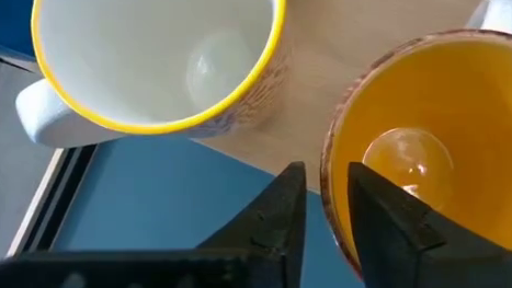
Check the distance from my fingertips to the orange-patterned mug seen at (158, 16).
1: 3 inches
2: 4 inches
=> 2
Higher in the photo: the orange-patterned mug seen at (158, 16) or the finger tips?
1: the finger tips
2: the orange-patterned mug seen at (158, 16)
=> 2
